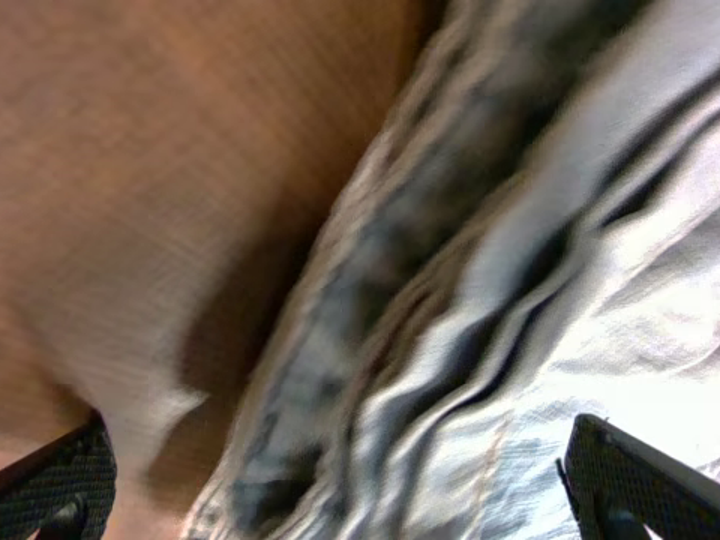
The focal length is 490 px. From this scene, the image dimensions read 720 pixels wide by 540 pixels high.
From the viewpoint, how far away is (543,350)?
8.2 centimetres

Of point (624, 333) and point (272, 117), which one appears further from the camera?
point (624, 333)

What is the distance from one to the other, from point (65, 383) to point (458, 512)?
8.2 cm

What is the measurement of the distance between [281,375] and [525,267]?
4.8cm

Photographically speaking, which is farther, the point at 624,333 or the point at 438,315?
the point at 624,333

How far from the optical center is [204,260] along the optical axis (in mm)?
83

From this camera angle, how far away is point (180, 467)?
0.343 ft

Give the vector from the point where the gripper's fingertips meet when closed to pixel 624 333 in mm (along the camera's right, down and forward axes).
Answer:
(70, -18, 27)

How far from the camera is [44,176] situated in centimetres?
6.6

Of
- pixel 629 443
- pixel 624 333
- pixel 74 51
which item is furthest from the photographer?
pixel 624 333

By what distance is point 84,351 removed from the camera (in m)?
0.081

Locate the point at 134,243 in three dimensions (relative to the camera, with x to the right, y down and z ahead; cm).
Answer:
(-3.6, -0.4, 7.6)

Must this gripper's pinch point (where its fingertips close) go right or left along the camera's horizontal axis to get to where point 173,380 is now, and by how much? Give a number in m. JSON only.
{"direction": "left", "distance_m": 0.032}

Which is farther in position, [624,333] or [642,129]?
[624,333]

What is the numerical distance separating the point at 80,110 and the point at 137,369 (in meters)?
0.046

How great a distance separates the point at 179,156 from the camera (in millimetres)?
73

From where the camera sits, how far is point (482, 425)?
0.305ft

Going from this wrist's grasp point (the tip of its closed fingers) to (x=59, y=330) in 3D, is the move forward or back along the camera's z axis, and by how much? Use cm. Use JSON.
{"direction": "back", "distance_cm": 1.8}

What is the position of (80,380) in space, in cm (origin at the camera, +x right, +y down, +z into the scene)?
(-4.9, 1.9, 8.3)

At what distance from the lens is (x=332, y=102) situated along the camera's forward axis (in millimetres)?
80

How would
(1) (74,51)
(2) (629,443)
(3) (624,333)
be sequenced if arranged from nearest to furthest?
(1) (74,51) → (2) (629,443) → (3) (624,333)

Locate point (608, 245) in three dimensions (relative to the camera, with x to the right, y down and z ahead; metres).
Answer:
(0.037, -0.004, 0.074)

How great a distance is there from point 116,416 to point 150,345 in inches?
0.66

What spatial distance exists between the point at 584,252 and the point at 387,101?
4.1cm

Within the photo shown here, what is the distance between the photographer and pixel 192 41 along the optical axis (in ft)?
0.217

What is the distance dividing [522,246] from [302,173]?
0.038 metres

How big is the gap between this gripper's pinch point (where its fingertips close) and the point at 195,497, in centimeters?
4.2
